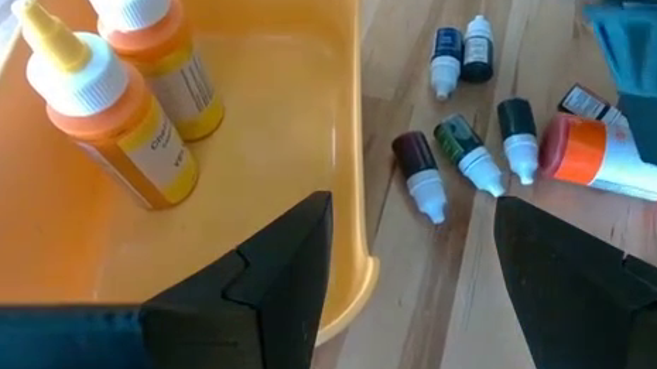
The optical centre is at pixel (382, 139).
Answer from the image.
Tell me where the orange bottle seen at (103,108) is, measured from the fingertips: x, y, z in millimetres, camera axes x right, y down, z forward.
(-109, -30, 52)
